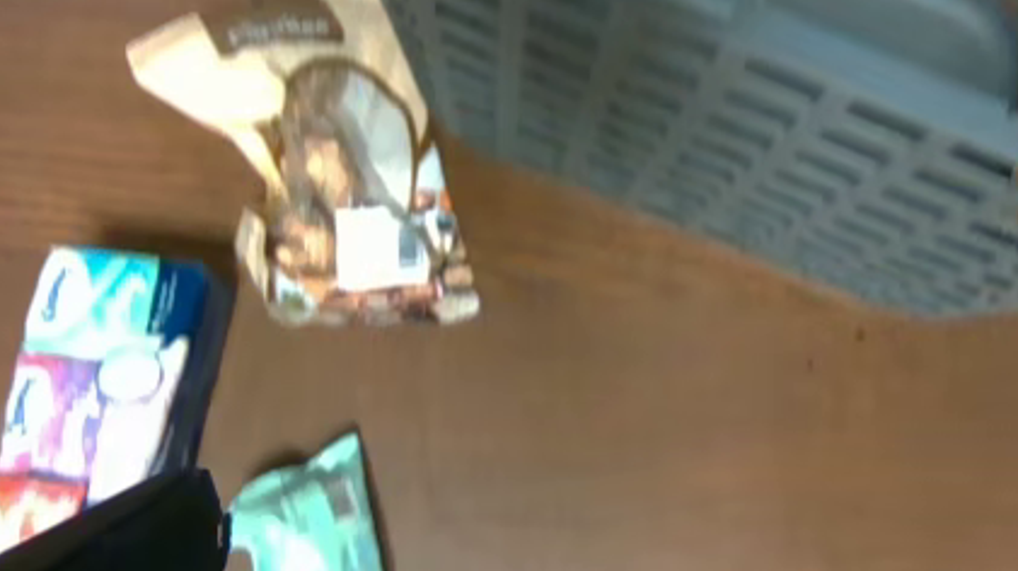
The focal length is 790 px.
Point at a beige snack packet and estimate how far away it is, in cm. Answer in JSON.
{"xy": [281, 68], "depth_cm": 42.0}
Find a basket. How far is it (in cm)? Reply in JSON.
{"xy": [915, 37], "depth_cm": 51.3}
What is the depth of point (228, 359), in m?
0.420
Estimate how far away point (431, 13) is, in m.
0.291
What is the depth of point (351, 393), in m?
0.425
